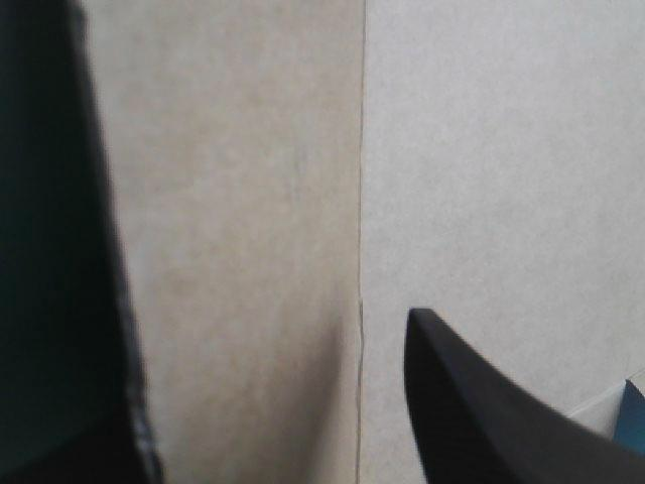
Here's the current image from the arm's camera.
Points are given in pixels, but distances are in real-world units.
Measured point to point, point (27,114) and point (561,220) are 0.190 metres apart.
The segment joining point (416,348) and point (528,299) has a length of 0.120 metres.
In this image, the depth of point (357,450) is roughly 0.174 metres.
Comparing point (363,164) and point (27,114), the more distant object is point (363,164).
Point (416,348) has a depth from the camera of 0.106 metres.
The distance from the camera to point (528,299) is 0.206 metres.
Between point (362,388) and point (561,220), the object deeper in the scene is point (561,220).
